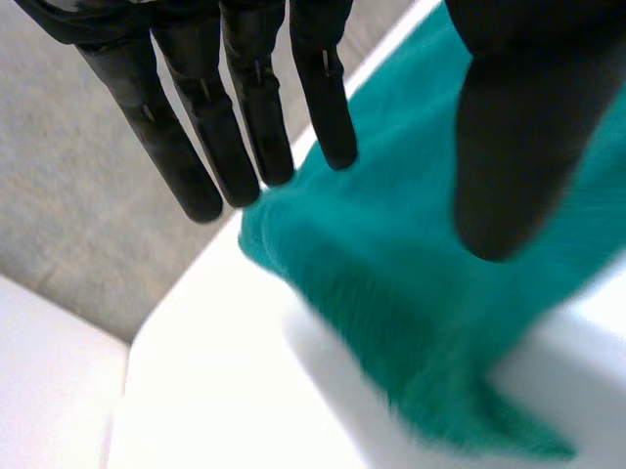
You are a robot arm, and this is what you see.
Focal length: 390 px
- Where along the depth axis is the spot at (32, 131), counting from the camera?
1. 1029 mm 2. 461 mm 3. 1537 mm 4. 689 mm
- 2. 461 mm
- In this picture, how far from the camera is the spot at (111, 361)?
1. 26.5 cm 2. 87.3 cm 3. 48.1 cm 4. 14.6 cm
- 3. 48.1 cm
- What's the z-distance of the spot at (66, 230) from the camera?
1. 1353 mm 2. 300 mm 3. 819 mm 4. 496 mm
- 4. 496 mm
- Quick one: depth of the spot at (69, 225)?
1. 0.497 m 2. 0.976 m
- 1. 0.497 m
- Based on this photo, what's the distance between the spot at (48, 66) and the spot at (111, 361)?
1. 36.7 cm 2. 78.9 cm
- 1. 36.7 cm
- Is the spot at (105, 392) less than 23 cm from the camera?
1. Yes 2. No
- 2. No
